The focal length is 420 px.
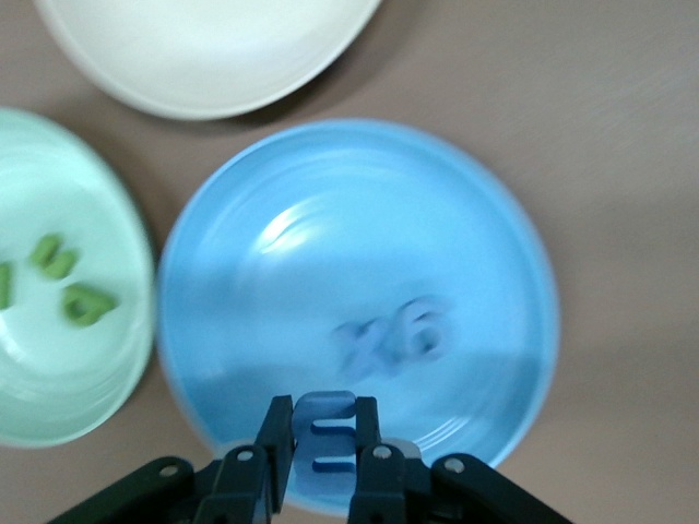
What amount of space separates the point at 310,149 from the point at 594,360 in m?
0.179

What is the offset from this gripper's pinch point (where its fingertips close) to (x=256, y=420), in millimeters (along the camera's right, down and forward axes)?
(-45, 31, 80)

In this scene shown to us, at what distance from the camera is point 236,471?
0.109m

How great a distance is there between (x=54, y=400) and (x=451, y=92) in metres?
0.304

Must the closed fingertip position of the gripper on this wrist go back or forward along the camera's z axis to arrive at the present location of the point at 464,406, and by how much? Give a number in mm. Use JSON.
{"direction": "forward", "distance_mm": 53}

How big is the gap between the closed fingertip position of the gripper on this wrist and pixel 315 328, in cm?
7.3

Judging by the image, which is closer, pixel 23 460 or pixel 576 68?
pixel 576 68

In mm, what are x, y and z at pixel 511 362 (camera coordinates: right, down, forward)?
(79, 49, 210)

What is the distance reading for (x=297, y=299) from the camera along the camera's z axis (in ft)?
0.761

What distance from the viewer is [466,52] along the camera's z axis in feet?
0.672

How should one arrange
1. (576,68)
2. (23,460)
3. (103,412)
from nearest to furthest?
(576,68) < (103,412) < (23,460)

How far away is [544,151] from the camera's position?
20.4 centimetres

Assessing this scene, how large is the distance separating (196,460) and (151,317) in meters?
0.098

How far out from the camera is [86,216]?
0.837 ft

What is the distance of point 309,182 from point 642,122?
0.526 ft

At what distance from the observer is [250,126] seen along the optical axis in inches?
9.09

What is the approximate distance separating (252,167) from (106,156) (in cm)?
10.5

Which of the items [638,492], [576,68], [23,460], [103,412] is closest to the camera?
[576,68]

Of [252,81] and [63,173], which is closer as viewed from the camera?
[252,81]

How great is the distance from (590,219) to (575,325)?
0.053 meters

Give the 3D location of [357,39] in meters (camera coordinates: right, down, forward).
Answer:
(0.003, -0.114, 0.214)

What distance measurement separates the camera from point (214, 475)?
0.377 feet

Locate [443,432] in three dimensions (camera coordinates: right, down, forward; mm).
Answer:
(48, 88, 219)

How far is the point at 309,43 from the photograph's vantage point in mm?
209

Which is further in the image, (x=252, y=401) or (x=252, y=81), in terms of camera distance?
(x=252, y=401)

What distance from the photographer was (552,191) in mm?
206

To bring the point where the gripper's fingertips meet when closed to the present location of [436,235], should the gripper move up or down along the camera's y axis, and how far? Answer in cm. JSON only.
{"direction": "up", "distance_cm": 7.4}
